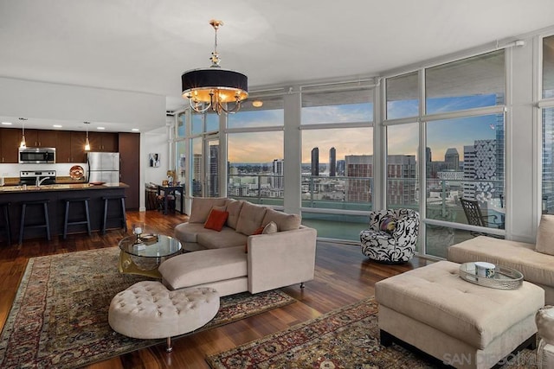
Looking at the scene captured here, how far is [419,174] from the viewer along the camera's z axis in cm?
521

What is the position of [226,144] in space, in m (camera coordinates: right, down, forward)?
(-1.15, -0.90, 7.22)

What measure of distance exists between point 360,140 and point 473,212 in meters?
2.22

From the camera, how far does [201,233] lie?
4781 mm

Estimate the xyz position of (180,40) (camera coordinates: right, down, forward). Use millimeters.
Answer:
(-1218, -1824, 4027)

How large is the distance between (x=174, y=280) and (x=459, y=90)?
4.59 metres

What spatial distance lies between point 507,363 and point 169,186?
8781 mm

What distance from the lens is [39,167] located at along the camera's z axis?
8.80 m

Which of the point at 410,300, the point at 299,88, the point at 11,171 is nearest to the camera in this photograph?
the point at 410,300

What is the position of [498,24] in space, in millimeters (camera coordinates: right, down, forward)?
(2514, -1820, 3629)

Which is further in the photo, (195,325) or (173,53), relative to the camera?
(173,53)

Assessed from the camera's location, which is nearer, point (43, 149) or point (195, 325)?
point (195, 325)

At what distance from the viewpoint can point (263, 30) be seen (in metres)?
3.75

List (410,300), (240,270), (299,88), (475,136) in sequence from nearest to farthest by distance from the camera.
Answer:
(410,300) → (240,270) → (475,136) → (299,88)

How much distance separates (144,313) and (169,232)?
4635 millimetres

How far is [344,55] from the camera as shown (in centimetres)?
470

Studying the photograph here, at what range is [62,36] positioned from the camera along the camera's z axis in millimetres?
3932

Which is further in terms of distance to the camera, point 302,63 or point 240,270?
point 302,63

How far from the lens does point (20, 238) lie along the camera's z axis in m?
5.84

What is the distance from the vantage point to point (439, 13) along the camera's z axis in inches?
131

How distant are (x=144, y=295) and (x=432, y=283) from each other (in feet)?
7.81

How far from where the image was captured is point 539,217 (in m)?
3.88

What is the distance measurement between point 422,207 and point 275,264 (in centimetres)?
293
